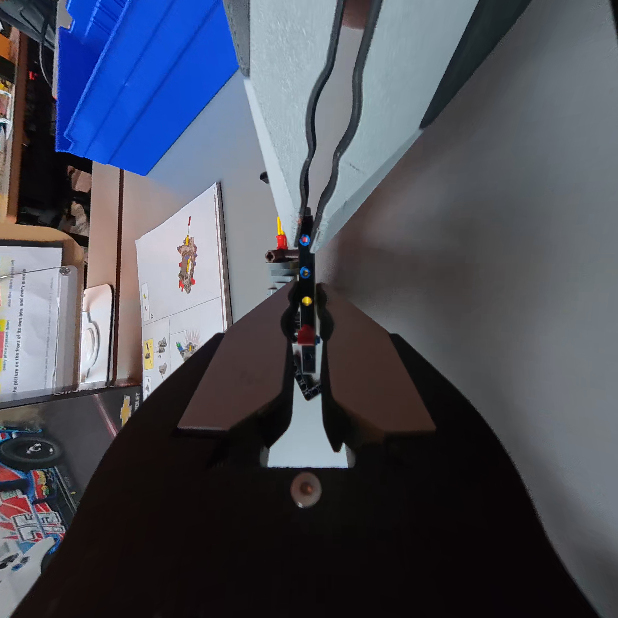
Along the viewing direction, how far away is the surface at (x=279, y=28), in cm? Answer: 7.5 cm
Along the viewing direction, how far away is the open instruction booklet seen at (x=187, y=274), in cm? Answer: 31.7 cm
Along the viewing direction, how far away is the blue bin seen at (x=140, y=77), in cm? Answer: 27.5 cm
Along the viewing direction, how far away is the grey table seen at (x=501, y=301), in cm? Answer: 14.2 cm
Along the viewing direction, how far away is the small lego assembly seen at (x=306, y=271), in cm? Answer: 13.1 cm
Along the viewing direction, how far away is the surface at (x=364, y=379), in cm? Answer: 7.8 cm
